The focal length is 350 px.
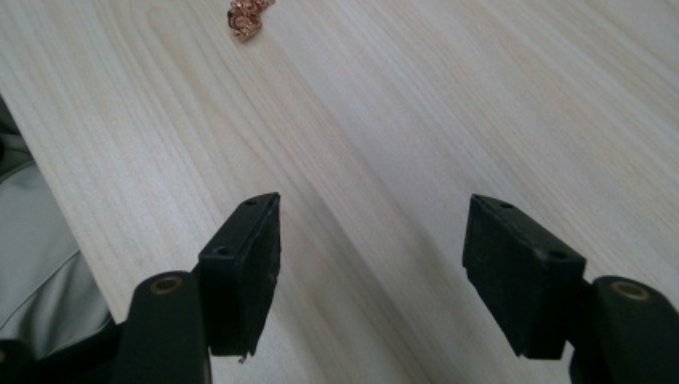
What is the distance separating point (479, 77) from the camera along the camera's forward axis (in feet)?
0.46

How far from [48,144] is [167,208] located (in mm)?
58

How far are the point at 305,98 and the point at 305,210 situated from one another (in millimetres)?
46

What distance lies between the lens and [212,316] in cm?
6.7

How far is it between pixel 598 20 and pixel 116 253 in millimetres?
214

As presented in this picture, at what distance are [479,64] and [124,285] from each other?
0.530ft

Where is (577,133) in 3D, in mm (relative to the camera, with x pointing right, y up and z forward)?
(92, 23, 134)

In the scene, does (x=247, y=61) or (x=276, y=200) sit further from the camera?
(x=247, y=61)

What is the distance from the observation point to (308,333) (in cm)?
12.1

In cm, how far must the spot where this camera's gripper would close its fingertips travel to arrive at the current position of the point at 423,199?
2.9

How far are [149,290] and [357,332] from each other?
78 millimetres

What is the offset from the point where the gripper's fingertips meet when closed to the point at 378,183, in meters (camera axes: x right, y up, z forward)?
(0.006, 0.010, 0.020)

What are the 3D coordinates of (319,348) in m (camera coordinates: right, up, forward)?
(-0.007, -0.054, 0.120)

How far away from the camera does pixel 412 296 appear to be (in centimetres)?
12.3

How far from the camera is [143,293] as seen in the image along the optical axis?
0.200ft

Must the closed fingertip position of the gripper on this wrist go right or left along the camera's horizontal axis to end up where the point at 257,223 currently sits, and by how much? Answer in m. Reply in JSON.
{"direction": "left", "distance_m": 0.027}

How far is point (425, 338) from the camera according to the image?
4.71 inches

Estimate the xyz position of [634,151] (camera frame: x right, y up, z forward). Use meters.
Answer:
(0.113, 0.015, 0.132)

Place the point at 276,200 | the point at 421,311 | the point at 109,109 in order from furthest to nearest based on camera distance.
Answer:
the point at 109,109 > the point at 421,311 > the point at 276,200

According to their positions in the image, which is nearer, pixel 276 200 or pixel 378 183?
pixel 276 200

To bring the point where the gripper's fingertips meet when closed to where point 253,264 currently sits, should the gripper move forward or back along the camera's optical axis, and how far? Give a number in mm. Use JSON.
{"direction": "back", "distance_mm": 40}

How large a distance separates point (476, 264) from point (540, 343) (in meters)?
0.02

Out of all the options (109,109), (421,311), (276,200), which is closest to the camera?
(276,200)

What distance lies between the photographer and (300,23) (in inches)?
5.83

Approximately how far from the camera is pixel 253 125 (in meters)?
0.14

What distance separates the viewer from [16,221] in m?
0.21
